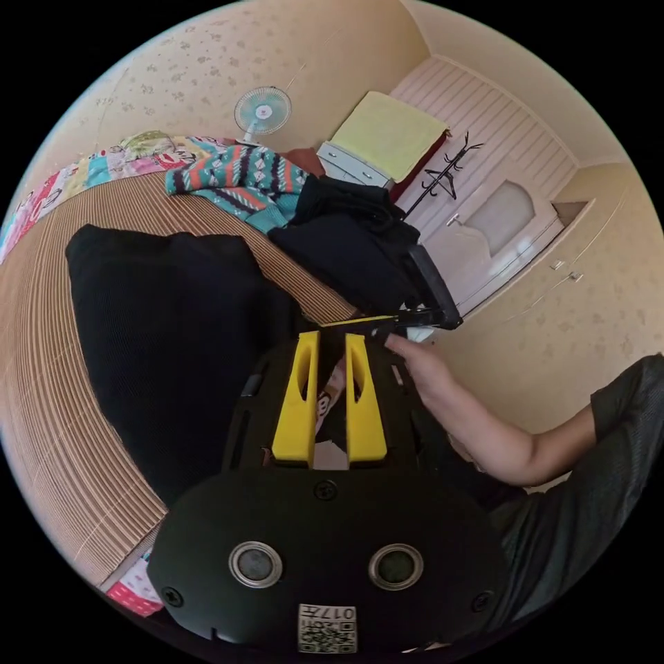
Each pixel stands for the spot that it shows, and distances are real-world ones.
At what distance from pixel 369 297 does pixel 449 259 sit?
8.598 feet

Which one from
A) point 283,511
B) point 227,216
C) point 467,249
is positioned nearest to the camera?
point 283,511

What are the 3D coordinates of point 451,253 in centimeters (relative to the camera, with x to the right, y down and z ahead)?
(163.3, -120.1, 231.8)

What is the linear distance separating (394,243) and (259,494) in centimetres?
81.6

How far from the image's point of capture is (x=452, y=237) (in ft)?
7.18

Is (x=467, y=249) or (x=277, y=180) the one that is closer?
(x=277, y=180)

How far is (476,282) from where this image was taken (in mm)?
2342

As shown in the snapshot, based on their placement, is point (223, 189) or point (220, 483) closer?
point (220, 483)

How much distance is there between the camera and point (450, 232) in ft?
7.10

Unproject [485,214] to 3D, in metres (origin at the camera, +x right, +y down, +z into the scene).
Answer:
(1.987, -1.644, 1.793)

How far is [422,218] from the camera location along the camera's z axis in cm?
223.4

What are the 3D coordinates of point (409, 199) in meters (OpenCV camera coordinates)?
(0.987, -1.857, 2.113)

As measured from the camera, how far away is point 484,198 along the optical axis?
1.68 meters

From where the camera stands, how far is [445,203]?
1.97m

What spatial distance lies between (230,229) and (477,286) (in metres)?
3.10

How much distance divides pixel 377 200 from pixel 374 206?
1.14 inches

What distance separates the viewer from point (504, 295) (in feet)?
4.49

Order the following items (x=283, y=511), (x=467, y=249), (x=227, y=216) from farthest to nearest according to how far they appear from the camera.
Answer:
1. (x=467, y=249)
2. (x=227, y=216)
3. (x=283, y=511)

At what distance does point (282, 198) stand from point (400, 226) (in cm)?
51.8

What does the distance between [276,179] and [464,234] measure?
262.5 centimetres

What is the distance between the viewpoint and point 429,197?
200.7 cm

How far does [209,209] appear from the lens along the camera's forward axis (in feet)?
1.46

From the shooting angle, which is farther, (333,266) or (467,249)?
(467,249)
